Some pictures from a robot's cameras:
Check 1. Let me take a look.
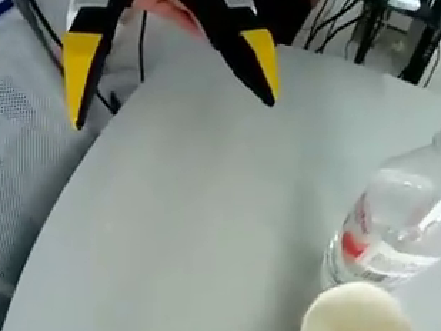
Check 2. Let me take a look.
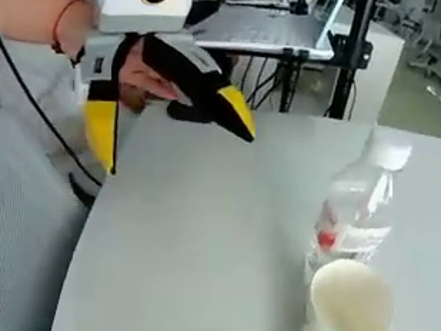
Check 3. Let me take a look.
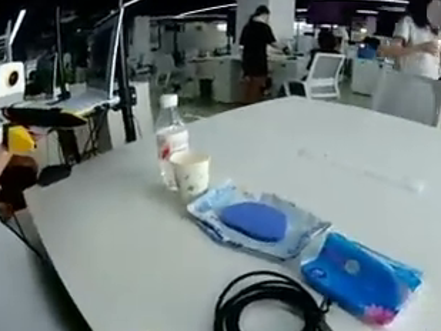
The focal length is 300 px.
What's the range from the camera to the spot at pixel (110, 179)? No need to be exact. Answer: around 67 centimeters
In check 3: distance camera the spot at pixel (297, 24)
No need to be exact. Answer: around 515 centimeters
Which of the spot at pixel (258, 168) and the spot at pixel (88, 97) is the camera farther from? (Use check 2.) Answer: the spot at pixel (258, 168)
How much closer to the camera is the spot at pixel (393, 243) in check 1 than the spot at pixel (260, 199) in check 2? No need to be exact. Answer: 26 centimeters
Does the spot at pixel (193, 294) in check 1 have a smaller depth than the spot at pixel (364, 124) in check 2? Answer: yes
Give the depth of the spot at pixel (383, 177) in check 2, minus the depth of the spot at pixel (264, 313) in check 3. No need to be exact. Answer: -11 centimeters
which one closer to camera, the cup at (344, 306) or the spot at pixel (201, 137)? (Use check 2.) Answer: the cup at (344, 306)
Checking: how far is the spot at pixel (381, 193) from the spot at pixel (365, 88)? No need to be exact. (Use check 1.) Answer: around 31 centimeters
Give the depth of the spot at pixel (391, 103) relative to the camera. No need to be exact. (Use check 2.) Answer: around 256 centimeters
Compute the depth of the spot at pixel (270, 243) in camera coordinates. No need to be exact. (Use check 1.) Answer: around 24 centimeters
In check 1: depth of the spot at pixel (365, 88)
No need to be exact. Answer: around 39 centimeters
